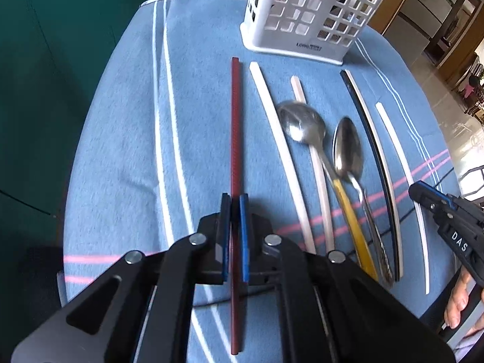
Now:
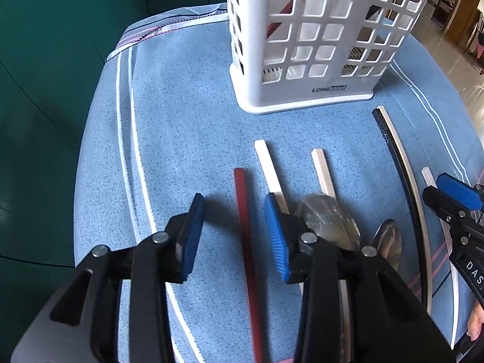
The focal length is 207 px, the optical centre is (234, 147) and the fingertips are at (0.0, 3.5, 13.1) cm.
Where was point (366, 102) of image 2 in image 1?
[336, 66]
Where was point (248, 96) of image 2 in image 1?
[253, 36]
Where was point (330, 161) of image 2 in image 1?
[304, 88]
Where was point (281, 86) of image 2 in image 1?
[276, 35]
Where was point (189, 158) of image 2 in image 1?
[205, 64]
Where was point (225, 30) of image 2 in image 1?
[240, 4]
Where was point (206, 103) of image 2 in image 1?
[221, 39]
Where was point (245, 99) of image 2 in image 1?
[250, 40]
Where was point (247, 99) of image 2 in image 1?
[251, 40]
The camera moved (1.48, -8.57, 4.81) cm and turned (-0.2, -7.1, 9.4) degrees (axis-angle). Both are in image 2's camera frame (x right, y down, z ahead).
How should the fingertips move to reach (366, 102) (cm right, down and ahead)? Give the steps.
In image 1: (336, 66)
Lens distortion: too large to triangulate
Depth ≈ 16.6 cm
Right of the camera ≈ 12.7 cm
Down from the camera ≈ -4.3 cm
Offset = (right, down, depth) - fingertips = (12.7, -4.3, 16.6) - (0.0, 3.5, 13.1) = (12.7, -7.8, 3.5) cm
Between the fingers? no
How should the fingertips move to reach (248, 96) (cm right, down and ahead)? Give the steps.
In image 1: (253, 36)
Lens distortion: too large to triangulate
Depth ≈ 14.9 cm
Right of the camera = (x - centre x) × depth / focal length = (248 - 234) × 14.9 / 207 = 1.0 cm
Down from the camera = (y - centre y) × depth / focal length = (96 - 147) × 14.9 / 207 = -3.7 cm
Offset = (right, down, depth) - fingertips = (1.0, -3.7, 14.9) - (0.0, 3.5, 13.1) = (1.0, -7.2, 1.8) cm
Between the fingers? no
